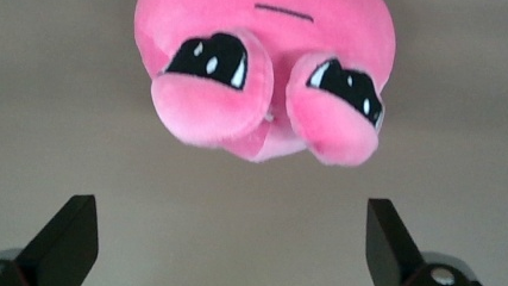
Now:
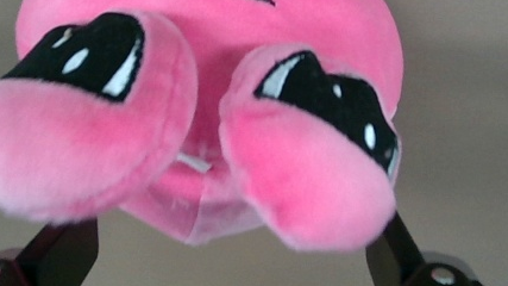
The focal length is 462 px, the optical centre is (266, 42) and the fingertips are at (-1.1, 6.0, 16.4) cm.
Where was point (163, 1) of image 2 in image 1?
[247, 21]
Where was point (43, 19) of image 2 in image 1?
[165, 23]
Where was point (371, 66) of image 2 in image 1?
[372, 54]
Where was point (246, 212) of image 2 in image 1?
[293, 143]
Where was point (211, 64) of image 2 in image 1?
[278, 62]
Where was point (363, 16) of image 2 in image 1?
[368, 22]
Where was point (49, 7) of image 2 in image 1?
[169, 16]
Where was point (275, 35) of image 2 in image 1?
[314, 41]
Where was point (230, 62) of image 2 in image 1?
[289, 61]
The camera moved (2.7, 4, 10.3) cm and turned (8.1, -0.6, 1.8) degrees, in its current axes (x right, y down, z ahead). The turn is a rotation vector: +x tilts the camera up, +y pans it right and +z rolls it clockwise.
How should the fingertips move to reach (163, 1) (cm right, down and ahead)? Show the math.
In image 1: (247, 21)
Lens distortion: small
With the camera's turn undone = (247, 21) rotated by (-8.1, 0.6, -1.8) degrees = (252, 87)
Shift in x = 252 - 163 = 89 px
Pixels from centre = 252 - 266 = -14 px
Depth = (focal length * move right - pixels from centre * move ahead) / shift = (462 * 2.7 - (-14) * 10.3) / 89 = (1247.4 - (-144.2)) / 89 = 1391.6 / 89 = 15.6 cm
Right of the camera = (x - centre x) * depth / focal length = (163 - 266) * 15.6 / 462 = -3.5 cm
Down from the camera = (y - centre y) * depth / focal length = (1 - 42) * 15.6 / 462 = -1.4 cm
From the fingertips = (right, down, depth) - fingertips = (-3.5, -1.4, 15.6) - (-1.1, 6.0, 16.4) = (-2.4, -7.4, -0.8) cm
Between the fingers? no
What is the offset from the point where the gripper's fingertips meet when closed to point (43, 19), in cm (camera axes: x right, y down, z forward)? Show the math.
In image 1: (165, 23)
Lens distortion: small
With the camera's turn undone = (165, 23) rotated by (-8.1, 0.6, -1.8) degrees = (170, 92)
Shift in x = 170 - 43 = 127 px
Pixels from centre = 170 - 266 = -96 px
Depth = (focal length * move right - pixels from centre * move ahead) / shift = (462 * 2.7 - (-96) * 10.3) / 127 = (1247.4 - (-988.8)) / 127 = 2236.2 / 127 = 17.6 cm
Right of the camera = (x - centre x) * depth / focal length = (43 - 266) * 17.6 / 462 = -8.5 cm
Down from the camera = (y - centre y) * depth / focal length = (19 - 42) * 17.6 / 462 = -0.9 cm
From the fingertips = (right, down, depth) - fingertips = (-8.5, -0.9, 17.6) - (-1.1, 6.0, 16.4) = (-7.4, -6.9, 1.2) cm
Between the fingers? no
